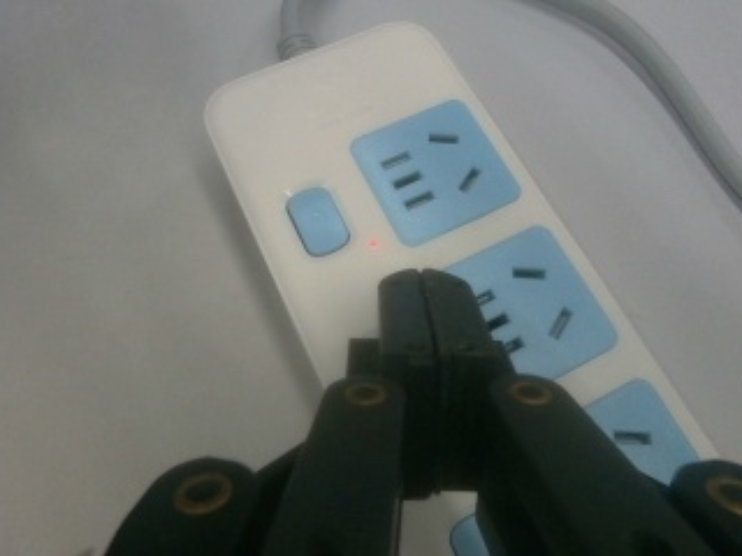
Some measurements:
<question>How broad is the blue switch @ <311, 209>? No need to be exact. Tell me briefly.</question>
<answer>1 cm, roughly.</answer>
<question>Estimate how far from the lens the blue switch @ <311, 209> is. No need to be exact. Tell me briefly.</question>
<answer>I'd estimate 13 cm.</answer>
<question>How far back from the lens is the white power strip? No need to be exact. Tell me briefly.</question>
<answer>The white power strip sits about 13 cm away.</answer>
